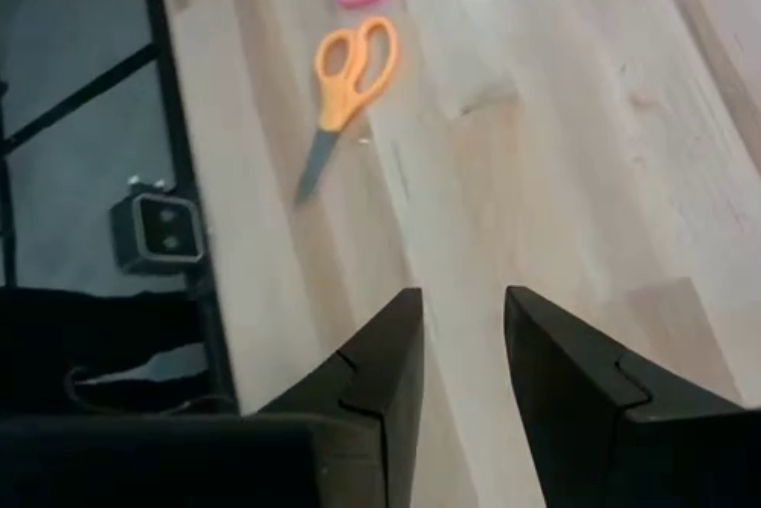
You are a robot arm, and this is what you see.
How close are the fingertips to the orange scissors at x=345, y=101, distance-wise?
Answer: Approx. 23.3 cm
